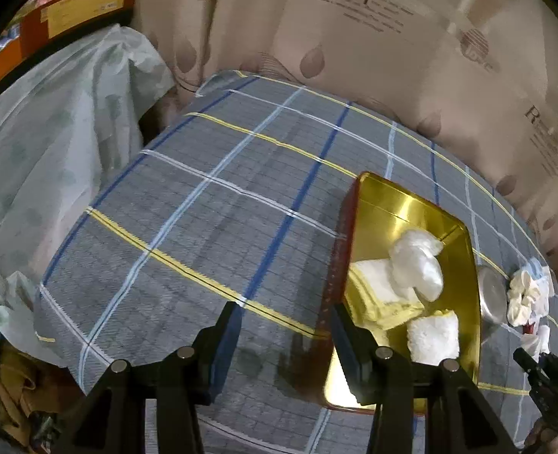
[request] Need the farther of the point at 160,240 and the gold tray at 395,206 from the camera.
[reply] the gold tray at 395,206
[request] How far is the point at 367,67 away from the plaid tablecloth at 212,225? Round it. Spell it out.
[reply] forty-three centimetres
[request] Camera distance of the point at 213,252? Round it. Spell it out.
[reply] twenty-one centimetres
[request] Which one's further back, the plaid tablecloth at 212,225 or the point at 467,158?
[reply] the point at 467,158
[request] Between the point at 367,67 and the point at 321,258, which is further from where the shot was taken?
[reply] the point at 367,67
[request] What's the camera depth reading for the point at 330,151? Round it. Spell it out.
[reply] thirty-three centimetres
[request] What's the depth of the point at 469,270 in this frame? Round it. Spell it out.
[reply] twenty-one centimetres
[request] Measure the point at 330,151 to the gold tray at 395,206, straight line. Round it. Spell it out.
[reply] thirteen centimetres
